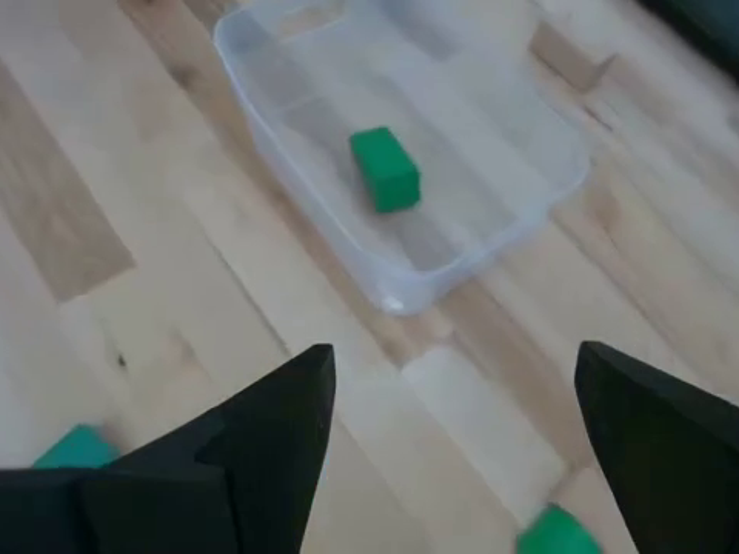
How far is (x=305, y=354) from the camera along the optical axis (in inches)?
3.89

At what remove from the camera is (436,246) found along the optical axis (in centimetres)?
33.5

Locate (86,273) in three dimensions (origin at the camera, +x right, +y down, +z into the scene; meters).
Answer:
(-0.167, -0.002, 0.308)

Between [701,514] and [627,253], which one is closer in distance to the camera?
[701,514]

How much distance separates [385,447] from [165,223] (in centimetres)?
19.5

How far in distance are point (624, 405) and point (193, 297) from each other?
26.9cm

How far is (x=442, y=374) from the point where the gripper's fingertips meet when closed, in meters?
0.20

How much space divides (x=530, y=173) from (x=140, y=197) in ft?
0.90

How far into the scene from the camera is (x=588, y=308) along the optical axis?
0.32 meters

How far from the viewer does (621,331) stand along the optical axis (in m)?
0.32

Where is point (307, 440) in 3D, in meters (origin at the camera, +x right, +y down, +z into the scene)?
(-0.011, 0.028, 0.087)

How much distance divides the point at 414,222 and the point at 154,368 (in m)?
0.18

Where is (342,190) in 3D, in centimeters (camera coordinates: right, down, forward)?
(-1.8, -6.0, 34.9)

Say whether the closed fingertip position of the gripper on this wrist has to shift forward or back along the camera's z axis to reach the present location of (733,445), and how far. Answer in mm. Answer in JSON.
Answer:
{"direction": "back", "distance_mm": 49}

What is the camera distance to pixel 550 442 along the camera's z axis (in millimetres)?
283

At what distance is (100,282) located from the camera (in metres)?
0.31

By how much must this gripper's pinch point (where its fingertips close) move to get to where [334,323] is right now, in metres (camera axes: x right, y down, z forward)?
(-0.040, 0.009, 0.199)

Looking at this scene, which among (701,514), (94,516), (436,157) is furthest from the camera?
(436,157)

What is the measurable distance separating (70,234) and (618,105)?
425mm

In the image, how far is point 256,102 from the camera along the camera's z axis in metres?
0.38

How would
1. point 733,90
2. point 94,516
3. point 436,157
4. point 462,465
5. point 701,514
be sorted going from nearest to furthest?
1. point 94,516
2. point 701,514
3. point 462,465
4. point 436,157
5. point 733,90

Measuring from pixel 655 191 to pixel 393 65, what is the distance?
23.3cm

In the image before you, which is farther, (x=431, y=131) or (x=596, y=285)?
(x=431, y=131)

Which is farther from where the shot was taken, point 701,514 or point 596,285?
point 596,285

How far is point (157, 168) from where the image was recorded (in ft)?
1.13

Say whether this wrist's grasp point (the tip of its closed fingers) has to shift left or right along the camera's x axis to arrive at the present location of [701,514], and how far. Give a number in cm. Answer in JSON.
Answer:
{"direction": "right", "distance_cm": 2.5}

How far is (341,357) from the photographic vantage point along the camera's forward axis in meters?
0.30
